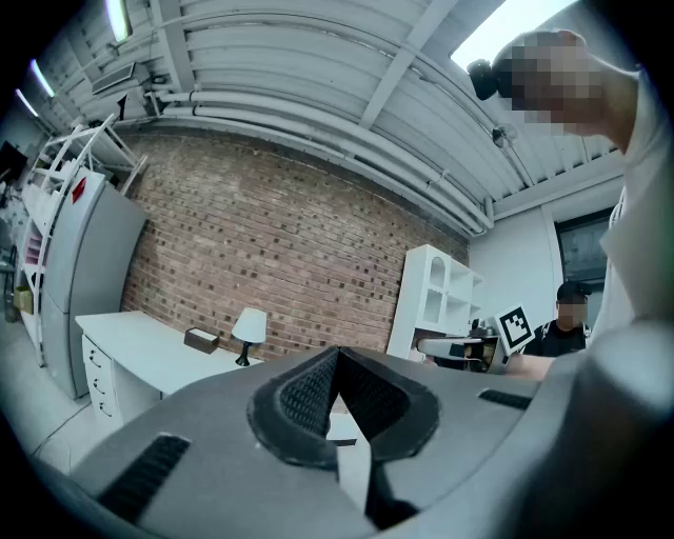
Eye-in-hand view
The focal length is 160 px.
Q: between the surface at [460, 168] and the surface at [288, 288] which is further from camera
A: surface at [460, 168]
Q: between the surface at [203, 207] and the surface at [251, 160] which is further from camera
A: surface at [251, 160]
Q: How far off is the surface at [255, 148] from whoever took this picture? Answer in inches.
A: 45.5
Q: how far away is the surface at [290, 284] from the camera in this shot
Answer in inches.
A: 44.3
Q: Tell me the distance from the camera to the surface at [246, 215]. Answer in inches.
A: 42.6
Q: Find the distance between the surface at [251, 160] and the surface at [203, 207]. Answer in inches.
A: 22.8
